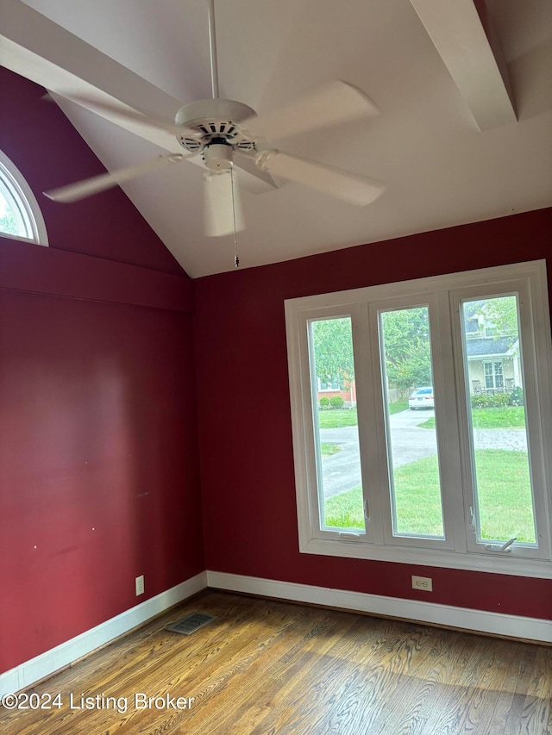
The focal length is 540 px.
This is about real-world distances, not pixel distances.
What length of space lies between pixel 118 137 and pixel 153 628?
2.95m

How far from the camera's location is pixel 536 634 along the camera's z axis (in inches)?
112

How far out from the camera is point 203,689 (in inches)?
104

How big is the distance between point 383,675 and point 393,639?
37 centimetres

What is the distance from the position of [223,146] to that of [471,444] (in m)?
2.16

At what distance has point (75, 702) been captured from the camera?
2.58 metres

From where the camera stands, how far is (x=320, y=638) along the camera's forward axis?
310 cm

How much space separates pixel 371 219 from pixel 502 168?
29.8 inches

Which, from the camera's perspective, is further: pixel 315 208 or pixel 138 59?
pixel 315 208

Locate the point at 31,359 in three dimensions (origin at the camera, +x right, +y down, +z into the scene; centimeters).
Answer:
(-129, -4, 285)

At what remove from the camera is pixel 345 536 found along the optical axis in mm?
3422

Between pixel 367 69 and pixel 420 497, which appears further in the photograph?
pixel 420 497

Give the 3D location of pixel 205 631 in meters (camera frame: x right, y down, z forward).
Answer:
(-0.43, 1.61, 3.29)

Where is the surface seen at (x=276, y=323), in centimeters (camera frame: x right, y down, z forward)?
(0, -30, 368)

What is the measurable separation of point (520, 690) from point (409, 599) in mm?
825

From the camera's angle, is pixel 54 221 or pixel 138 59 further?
pixel 54 221

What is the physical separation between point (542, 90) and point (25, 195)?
255cm

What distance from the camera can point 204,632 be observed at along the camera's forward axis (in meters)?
3.26

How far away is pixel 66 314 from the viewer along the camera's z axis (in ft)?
10.0

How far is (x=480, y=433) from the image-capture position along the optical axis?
9.90ft

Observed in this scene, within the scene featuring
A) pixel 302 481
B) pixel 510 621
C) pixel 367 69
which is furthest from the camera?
pixel 302 481

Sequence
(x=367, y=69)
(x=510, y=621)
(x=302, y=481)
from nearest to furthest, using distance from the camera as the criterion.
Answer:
(x=367, y=69)
(x=510, y=621)
(x=302, y=481)

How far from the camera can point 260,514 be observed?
3758mm
